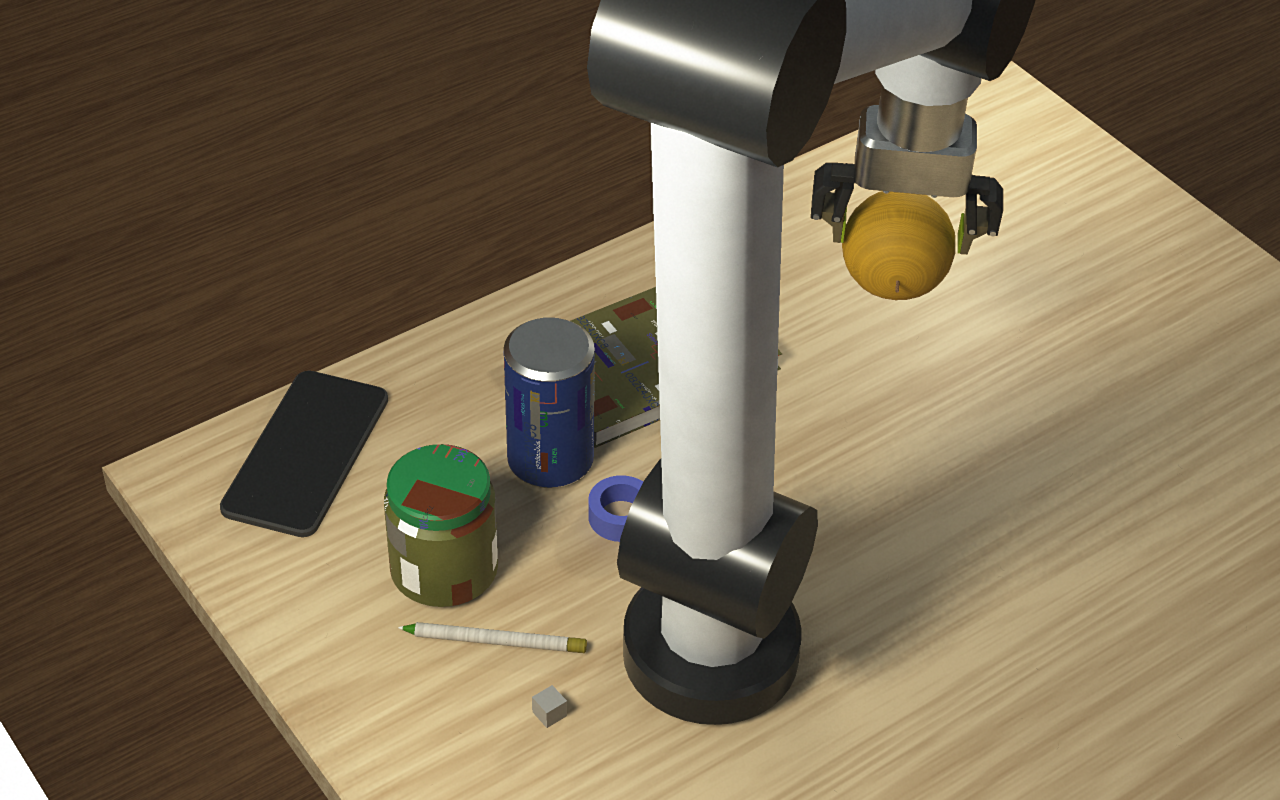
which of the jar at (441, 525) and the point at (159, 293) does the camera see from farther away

the point at (159, 293)

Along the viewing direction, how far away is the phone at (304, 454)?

roughly 1.68 metres

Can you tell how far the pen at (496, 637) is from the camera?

roughly 1.56 metres

